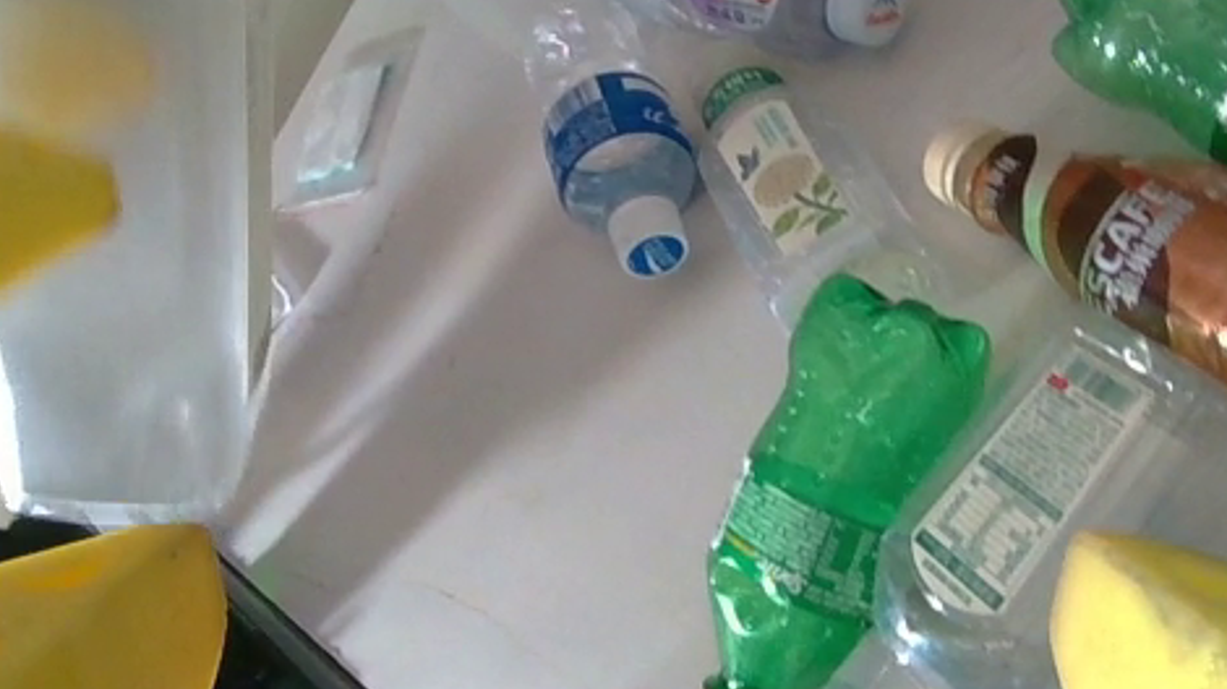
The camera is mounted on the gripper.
Operator: Would a coin placed midway between the blue-capped bottle @ [620, 152] and the green bottle @ [886, 374] be on the left of the green bottle @ [886, 374] in the photo?
a: no
b: yes
Robot: b
Operator: Which side of the photo, bottom or top, should a crop start from so that the green bottle @ [886, 374] disappears before the blue-capped bottle @ [620, 152]?
a: top
b: bottom
Robot: b
Operator: In a mirror-image copy of this photo, is the green bottle @ [886, 374] to the left or right of the blue-capped bottle @ [620, 152]?
a: right
b: left
Robot: b
